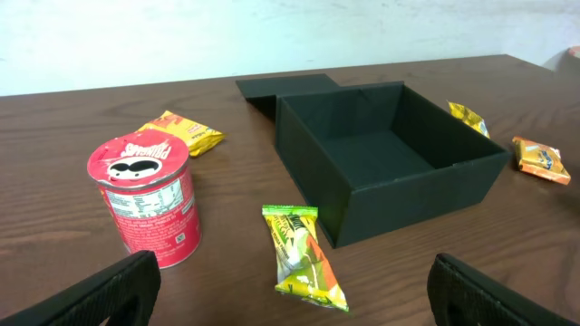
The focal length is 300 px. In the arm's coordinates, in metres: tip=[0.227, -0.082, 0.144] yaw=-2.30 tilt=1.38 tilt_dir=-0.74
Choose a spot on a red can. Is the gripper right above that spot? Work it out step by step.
Red can: pixel (138, 167)
Where the gripper would land: below the image
Error right in the image ≈ -0.110 m
Error up in the image ≈ 0.115 m
Image right, in the arm's axes = (cos(yaw), sin(yaw)) = (cos(-2.30), sin(-2.30)) = (-0.666, -0.746)
Image up, in the arm's axes = (-sin(yaw), cos(yaw)) = (0.746, -0.666)
Move = error right × image right + error up × image up = -0.110 × (-0.666, -0.746) + 0.115 × (0.746, -0.666) = (0.159, 0.005) m
Target = tip + move = (0.227, -0.082) + (0.159, 0.005) = (0.386, -0.077) m
Length of the move = √(0.159² + 0.005²) = 0.159 m
Lined up (within 0.02 m)? 0.159 ≥ 0.02, so no
